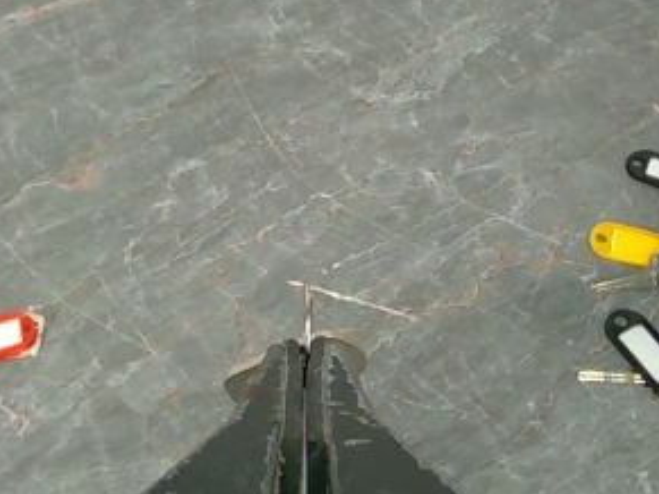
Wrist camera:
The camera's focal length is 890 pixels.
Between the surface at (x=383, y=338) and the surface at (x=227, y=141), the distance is 15.2 cm.
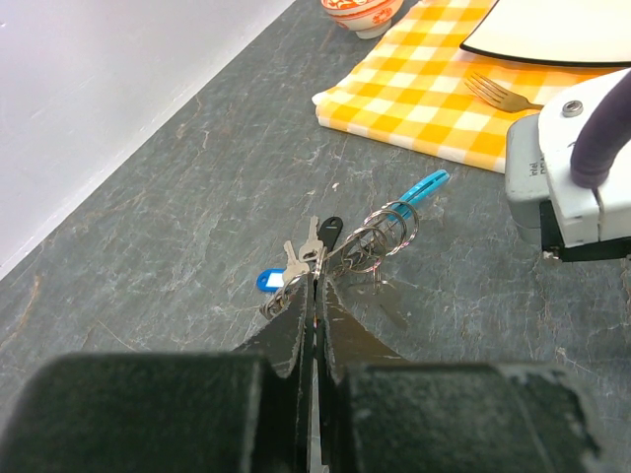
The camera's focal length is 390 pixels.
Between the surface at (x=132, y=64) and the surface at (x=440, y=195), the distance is 48.6 cm.
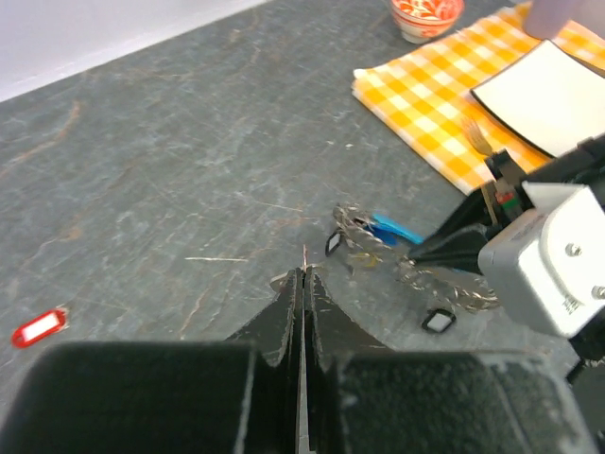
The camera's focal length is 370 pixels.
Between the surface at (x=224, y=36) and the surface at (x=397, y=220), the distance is 42.6 cm.
